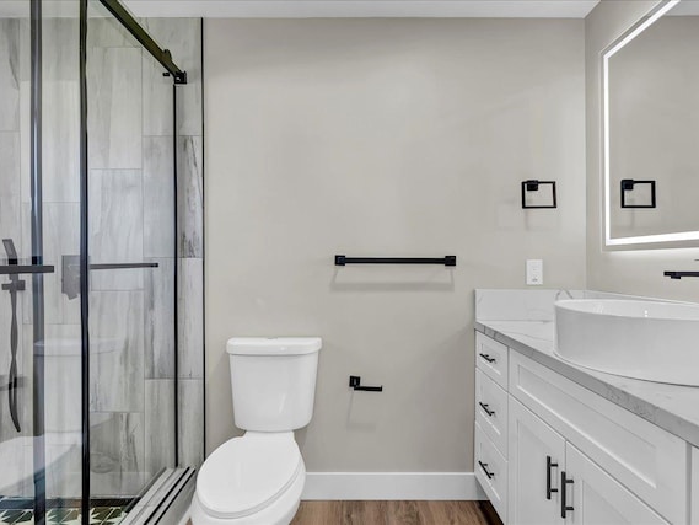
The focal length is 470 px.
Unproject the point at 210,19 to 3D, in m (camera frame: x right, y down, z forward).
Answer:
(-0.65, -1.14, 2.21)

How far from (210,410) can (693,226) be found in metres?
2.08

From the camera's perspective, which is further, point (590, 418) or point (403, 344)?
point (403, 344)

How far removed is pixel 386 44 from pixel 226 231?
3.81ft

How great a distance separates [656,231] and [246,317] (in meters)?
1.72

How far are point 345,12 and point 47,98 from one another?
1411 millimetres

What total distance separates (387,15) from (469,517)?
2292 millimetres

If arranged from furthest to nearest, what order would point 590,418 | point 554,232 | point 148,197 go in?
point 554,232, point 148,197, point 590,418

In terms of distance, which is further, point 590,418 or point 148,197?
point 148,197

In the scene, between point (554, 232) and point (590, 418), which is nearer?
point (590, 418)

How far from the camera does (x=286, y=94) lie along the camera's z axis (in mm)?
2223

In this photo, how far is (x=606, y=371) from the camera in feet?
3.73

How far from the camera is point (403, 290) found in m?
2.23

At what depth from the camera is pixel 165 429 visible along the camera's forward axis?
2090mm

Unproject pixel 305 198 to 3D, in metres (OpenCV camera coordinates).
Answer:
(-0.21, -0.30, 2.23)

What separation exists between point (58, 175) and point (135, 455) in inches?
43.7

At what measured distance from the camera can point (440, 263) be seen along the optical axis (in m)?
2.20

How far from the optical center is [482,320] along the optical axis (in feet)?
7.26

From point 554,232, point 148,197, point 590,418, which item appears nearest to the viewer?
point 590,418

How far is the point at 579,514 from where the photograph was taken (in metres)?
1.23

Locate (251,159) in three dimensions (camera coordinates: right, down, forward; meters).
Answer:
(-0.46, -0.49, 2.22)

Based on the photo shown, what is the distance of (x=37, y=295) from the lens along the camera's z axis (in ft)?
4.01

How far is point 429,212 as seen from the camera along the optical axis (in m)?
2.23
